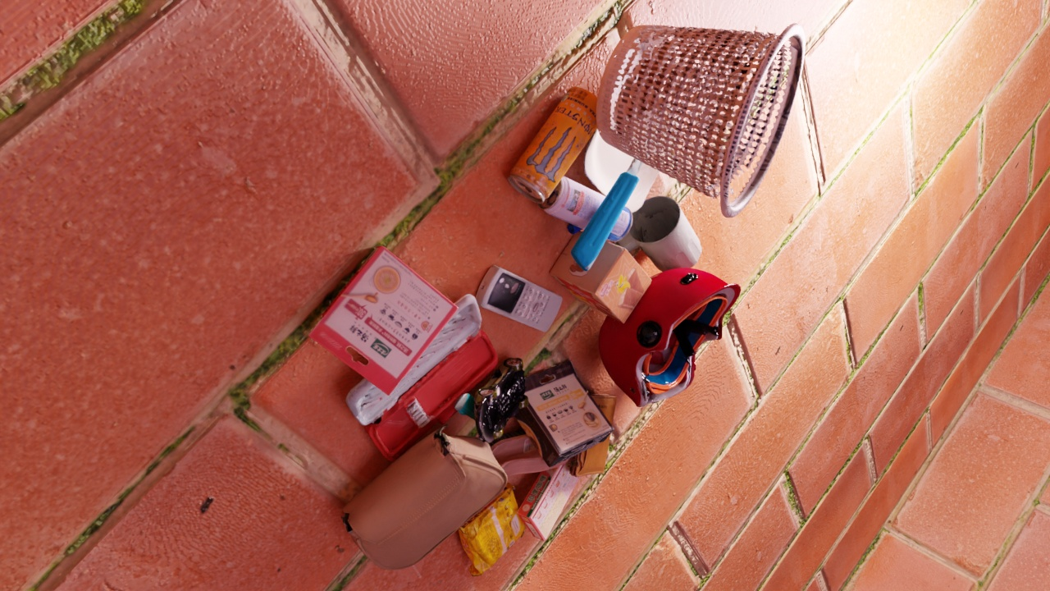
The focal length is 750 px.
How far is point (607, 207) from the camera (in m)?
0.983
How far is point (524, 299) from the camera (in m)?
1.018
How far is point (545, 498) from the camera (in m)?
1.183
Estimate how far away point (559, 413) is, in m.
1.090
